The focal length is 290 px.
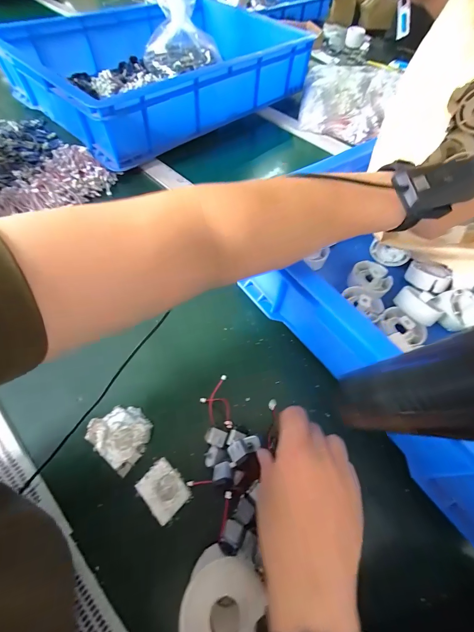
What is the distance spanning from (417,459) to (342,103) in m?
0.704

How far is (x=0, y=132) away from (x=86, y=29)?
12.78 inches

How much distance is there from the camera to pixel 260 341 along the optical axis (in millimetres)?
388

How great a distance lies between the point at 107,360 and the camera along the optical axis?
0.353 metres

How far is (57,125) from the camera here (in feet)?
1.959

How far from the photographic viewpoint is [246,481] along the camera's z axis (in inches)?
12.10

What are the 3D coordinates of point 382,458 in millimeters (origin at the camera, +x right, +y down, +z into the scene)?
(162, 153, 331)

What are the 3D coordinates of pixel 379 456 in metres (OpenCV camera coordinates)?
(0.160, 0.151, 0.332)

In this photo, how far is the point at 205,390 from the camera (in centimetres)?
38.1

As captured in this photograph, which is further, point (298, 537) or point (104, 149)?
point (104, 149)

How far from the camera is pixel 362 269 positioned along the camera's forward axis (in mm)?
400

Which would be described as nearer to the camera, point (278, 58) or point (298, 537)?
point (298, 537)

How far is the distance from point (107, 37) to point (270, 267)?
85.9 cm

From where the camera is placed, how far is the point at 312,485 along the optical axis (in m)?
0.205

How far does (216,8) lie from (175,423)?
0.999m

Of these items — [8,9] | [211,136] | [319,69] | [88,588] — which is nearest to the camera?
[88,588]

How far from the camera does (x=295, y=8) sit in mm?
929

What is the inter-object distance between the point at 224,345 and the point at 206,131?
48.1 centimetres

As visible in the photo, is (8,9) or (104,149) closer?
(104,149)

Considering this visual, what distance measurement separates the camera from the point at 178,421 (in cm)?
37.6

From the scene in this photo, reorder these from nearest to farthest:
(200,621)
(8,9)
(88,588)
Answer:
(200,621), (88,588), (8,9)

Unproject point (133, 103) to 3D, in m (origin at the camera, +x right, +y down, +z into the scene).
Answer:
(-0.166, -0.346, 0.444)

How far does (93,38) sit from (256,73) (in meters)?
0.425
